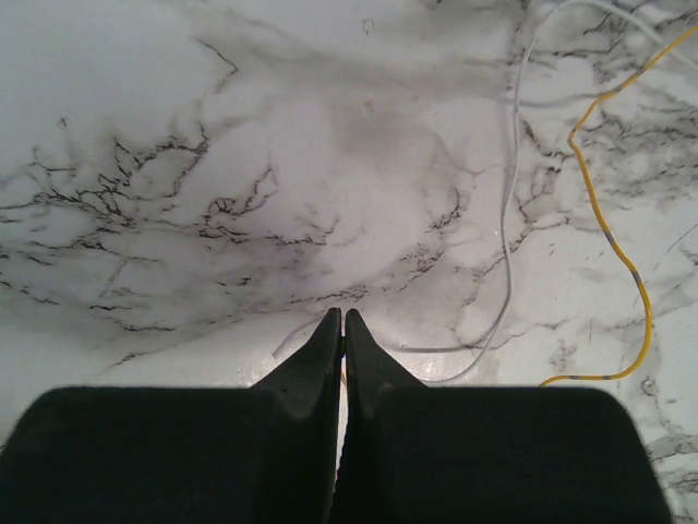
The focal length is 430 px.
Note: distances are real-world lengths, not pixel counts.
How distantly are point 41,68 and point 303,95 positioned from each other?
0.273 feet

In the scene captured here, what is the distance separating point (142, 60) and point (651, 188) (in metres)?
0.222

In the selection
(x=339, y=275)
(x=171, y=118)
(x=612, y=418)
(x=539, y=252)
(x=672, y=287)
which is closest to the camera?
(x=612, y=418)

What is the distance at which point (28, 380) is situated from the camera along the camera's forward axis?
150mm

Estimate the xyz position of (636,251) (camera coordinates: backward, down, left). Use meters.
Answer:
(-0.205, -0.006, -0.139)

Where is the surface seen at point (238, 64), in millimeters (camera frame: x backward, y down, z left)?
(-147, -69, 38)

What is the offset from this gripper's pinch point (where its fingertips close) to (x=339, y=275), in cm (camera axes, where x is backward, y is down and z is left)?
(-2.1, -1.3, -0.3)

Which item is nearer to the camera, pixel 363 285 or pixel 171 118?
pixel 171 118

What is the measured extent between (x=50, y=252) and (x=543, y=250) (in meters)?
0.195

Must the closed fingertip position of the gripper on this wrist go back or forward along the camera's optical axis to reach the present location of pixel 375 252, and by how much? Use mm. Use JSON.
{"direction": "forward", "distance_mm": 22}

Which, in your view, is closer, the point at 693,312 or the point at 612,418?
the point at 612,418

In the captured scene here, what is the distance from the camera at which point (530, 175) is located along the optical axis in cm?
18.3

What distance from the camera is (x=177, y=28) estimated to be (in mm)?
141

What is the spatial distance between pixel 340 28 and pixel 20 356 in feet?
0.531

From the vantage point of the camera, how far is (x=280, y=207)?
0.524 feet

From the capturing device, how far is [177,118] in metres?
0.146

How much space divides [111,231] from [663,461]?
29.9cm

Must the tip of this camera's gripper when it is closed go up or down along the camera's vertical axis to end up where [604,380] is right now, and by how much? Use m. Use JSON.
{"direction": "down", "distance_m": 0.041}

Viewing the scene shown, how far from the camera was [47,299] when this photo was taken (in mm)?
146

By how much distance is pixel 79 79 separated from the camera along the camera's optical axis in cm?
13.7

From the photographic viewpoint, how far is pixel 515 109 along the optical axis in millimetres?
176

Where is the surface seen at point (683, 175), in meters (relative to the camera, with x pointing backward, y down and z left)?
(-0.203, -0.042, -0.161)

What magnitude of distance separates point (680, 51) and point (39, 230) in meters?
0.270

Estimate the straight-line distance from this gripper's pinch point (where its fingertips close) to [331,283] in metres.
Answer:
0.023

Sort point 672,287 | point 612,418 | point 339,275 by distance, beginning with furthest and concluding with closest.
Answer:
point 672,287 > point 339,275 > point 612,418

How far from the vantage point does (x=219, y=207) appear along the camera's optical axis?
0.154m

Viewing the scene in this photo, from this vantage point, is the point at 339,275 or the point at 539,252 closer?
the point at 339,275
